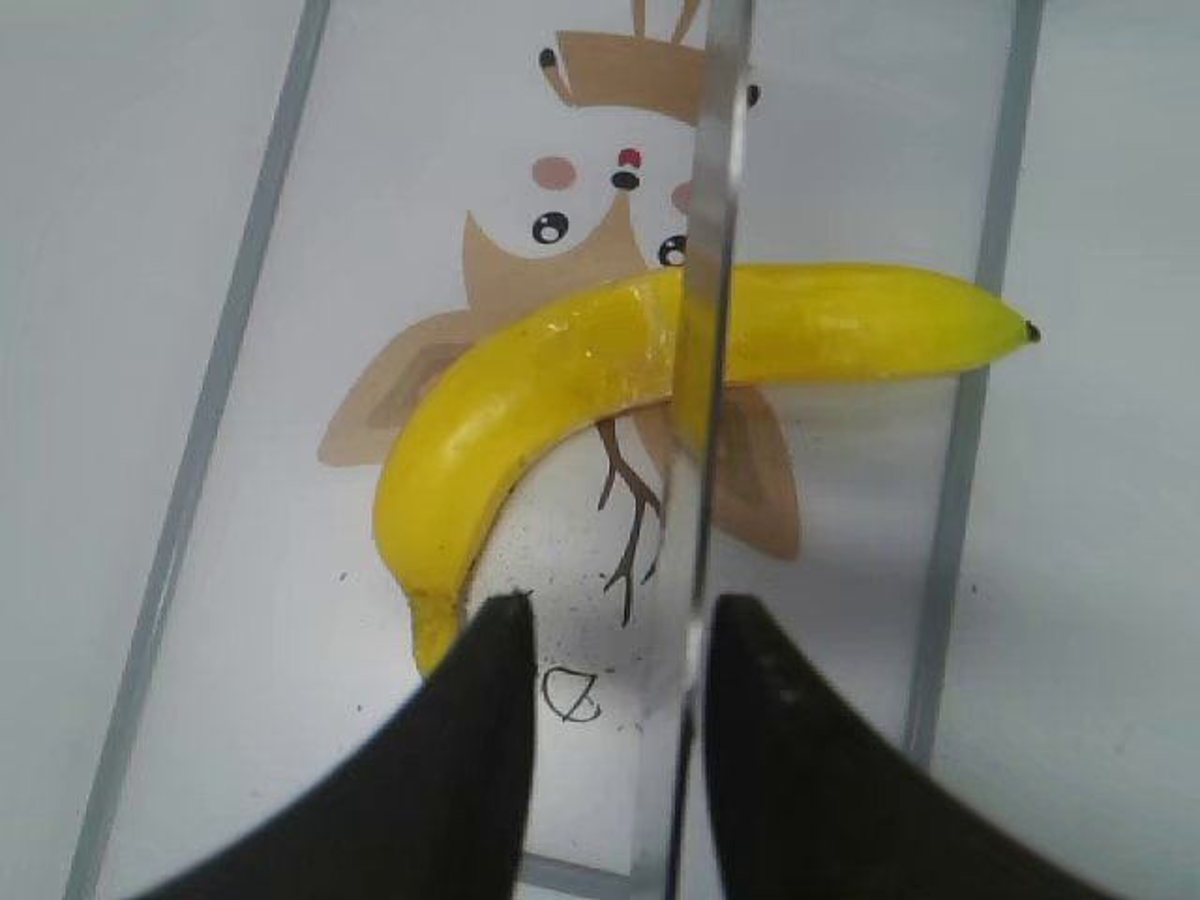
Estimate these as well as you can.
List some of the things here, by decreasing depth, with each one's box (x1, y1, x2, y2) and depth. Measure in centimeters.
- white cutting board: [101, 0, 1011, 896]; 25.9 cm
- yellow banana: [373, 264, 1039, 675]; 23.6 cm

